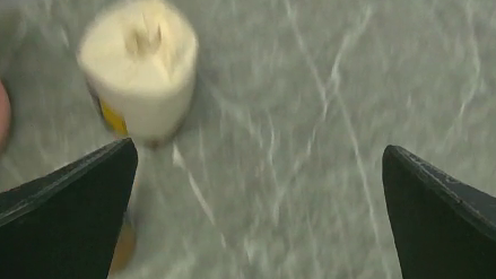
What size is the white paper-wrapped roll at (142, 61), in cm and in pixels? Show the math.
Real span: about 14.7 cm
Edge pixels: (117, 5), (174, 131)
Span in pixels = sqrt((174 - 117)^2 + (131 - 5)^2) = 138 px
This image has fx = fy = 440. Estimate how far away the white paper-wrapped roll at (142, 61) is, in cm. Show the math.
Distance from the camera = focal length * real span / span in pixels = 440 * 14.7 / 138 = 46.9 cm
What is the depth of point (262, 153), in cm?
51.8
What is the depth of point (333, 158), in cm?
52.9
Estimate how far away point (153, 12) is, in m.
0.438
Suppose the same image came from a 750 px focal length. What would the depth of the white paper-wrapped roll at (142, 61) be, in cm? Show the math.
Distance from the camera = focal length * real span / span in pixels = 750 * 14.7 / 138 = 79.9 cm
